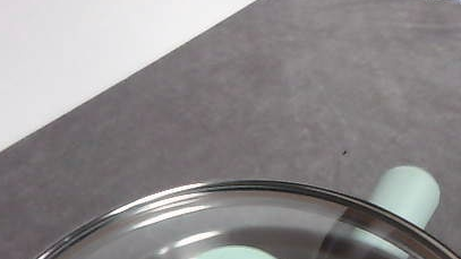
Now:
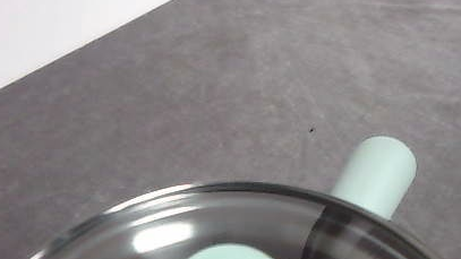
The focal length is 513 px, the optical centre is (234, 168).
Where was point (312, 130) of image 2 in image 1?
[345, 153]
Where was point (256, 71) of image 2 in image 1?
[290, 96]
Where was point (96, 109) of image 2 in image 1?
[141, 137]
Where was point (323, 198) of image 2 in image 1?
moved
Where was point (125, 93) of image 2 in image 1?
[166, 121]
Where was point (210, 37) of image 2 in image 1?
[245, 65]
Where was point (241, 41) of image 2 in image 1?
[275, 67]
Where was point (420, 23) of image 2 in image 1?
[451, 42]
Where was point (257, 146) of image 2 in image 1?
[293, 169]
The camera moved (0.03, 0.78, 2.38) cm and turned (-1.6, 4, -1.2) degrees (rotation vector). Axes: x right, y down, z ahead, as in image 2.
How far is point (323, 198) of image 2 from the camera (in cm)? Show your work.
In image 1: it moved, so can't triangulate
Depth ≈ 19.2 cm
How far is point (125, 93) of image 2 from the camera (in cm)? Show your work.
In image 1: (166, 121)
Lens distortion: small
With the camera's turn undone = (166, 121) rotated by (1.6, -4, 1.2) degrees = (130, 104)
Shift in y = 104 − 93 = 11 px
Pixels from centre = 104 − 168 = -64 px
Depth = (focal length × move down − pixels from centre × move ahead) ÷ shift = (513 × 0.78 − (-64) × 2.38) ÷ 11 = (400.14 − (-152.32)) ÷ 11 = 552.46 ÷ 11 = 50.2 cm
